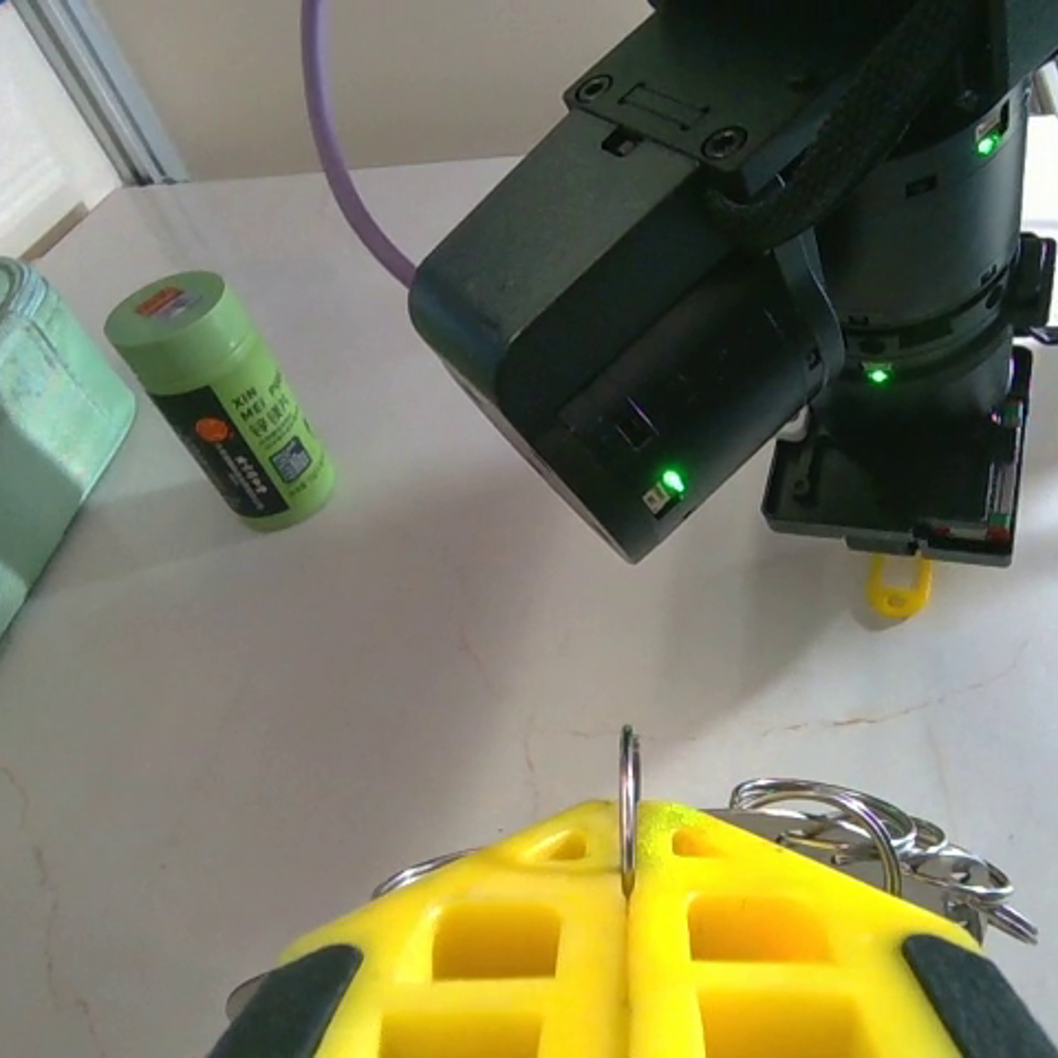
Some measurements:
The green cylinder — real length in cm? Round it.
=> Roughly 11 cm
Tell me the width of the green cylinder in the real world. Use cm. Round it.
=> Roughly 5 cm
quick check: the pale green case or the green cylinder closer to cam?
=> The green cylinder
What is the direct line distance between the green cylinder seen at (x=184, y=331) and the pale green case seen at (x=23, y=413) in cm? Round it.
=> Roughly 13 cm
